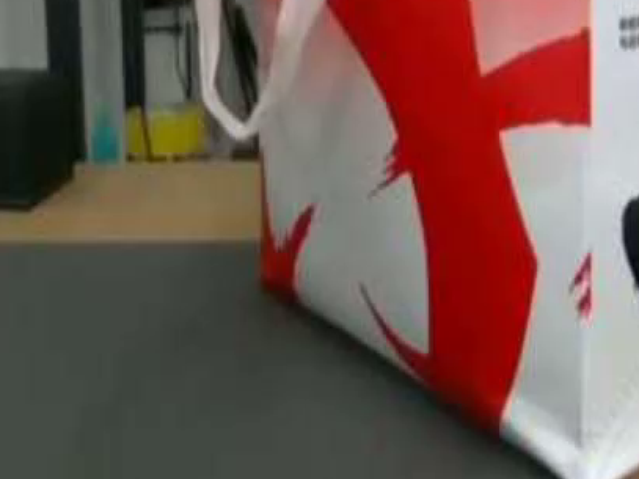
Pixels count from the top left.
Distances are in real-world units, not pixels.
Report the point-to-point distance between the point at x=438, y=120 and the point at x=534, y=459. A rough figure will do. 14 cm.
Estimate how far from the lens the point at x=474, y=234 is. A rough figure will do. 37 cm.
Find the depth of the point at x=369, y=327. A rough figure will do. 45 cm.
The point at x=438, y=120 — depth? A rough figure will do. 37 cm.
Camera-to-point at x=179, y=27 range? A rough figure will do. 215 cm.
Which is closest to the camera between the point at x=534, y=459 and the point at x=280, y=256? The point at x=534, y=459.
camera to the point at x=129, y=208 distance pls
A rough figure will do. 74 cm.
